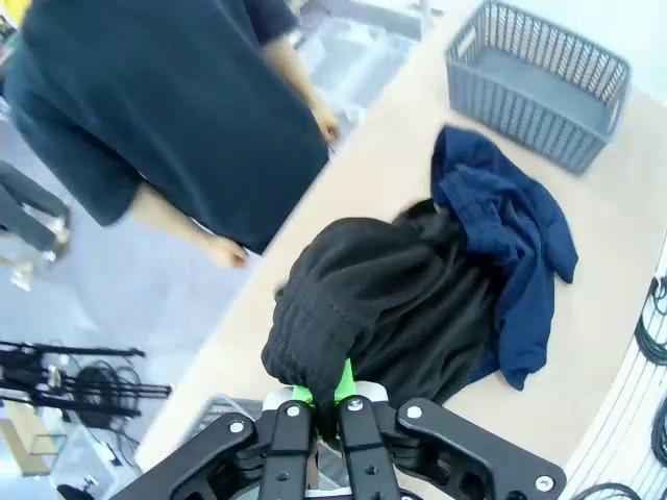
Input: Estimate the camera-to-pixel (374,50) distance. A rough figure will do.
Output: 1.73 meters
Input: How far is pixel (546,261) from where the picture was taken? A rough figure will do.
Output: 0.50 meters
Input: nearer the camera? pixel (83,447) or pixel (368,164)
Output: pixel (368,164)
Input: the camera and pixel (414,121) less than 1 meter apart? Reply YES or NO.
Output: YES
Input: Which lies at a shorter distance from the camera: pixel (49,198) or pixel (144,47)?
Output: pixel (144,47)
